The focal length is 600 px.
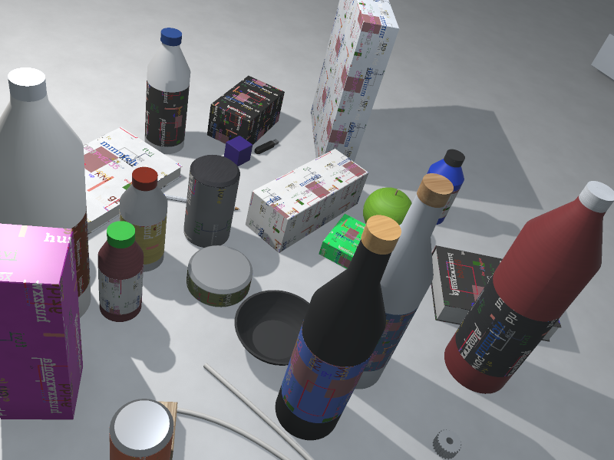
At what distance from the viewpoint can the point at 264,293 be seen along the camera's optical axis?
2.528ft

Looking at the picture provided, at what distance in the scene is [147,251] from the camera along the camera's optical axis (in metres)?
0.769

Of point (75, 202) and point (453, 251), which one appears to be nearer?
point (75, 202)

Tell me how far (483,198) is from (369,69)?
351mm

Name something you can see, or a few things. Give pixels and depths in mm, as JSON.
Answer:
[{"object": "bottle", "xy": [529, 290], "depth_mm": 646}, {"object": "can", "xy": [219, 276], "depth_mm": 771}, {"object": "plug", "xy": [265, 146], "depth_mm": 1034}, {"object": "box", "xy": [38, 323], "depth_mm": 515}]

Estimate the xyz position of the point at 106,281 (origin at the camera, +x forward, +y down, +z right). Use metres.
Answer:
(0.684, 0.059, -0.229)

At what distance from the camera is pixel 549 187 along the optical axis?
1.155m

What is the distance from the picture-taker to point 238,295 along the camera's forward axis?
773mm

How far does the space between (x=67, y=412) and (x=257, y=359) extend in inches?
8.76

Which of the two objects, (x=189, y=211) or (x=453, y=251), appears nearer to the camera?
(x=189, y=211)

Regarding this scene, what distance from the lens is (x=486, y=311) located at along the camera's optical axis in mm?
705

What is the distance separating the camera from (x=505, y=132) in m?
1.272

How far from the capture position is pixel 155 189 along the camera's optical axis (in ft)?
2.388

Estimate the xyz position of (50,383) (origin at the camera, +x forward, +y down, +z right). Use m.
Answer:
(0.581, 0.149, -0.249)

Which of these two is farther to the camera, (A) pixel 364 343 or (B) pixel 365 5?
(B) pixel 365 5

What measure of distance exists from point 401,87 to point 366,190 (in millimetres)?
397

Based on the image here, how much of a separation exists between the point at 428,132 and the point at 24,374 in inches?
34.84

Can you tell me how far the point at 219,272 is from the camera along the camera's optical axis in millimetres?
776
